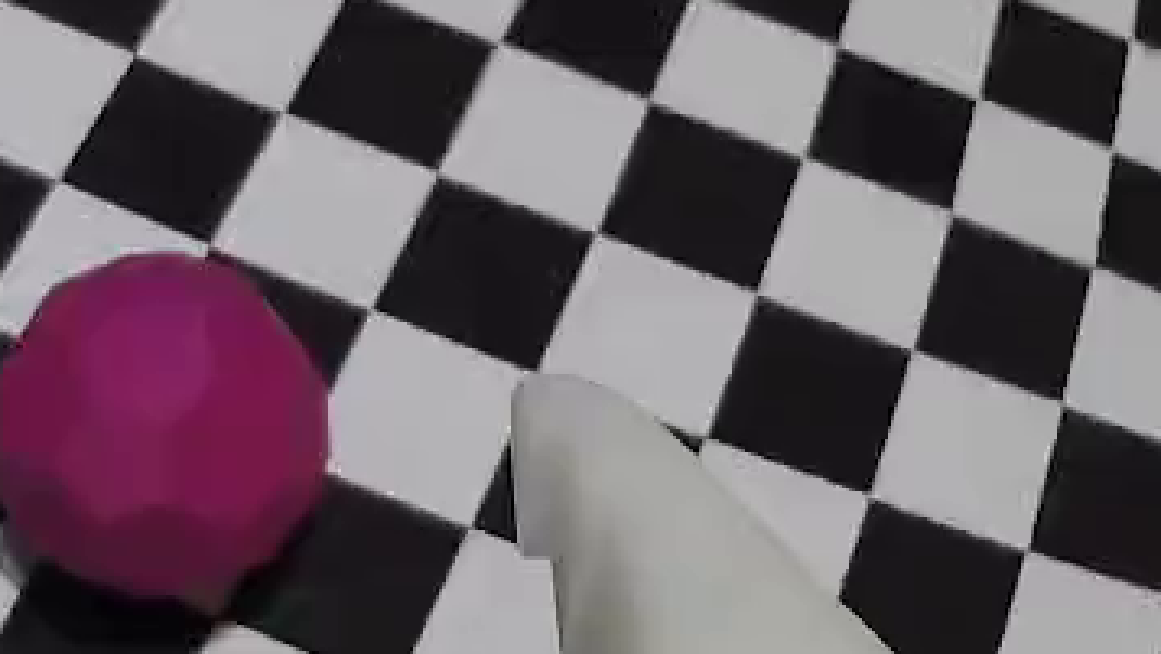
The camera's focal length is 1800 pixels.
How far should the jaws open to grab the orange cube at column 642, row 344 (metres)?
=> Orange cube not found
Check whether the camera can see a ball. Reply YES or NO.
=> YES
